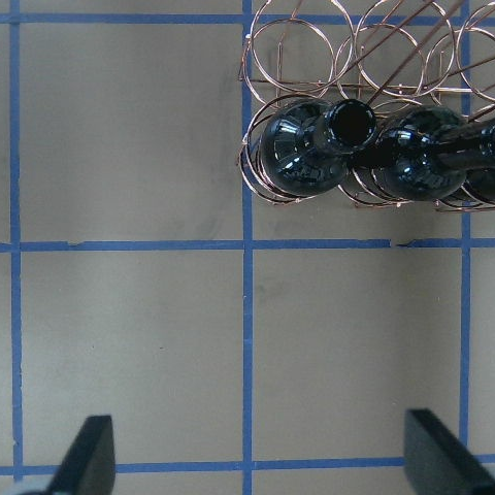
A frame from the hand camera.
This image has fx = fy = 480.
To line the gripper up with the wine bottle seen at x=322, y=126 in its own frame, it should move 4.4 cm right and 11.6 cm up.
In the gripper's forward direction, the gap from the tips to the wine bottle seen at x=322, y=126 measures 11.5 cm.
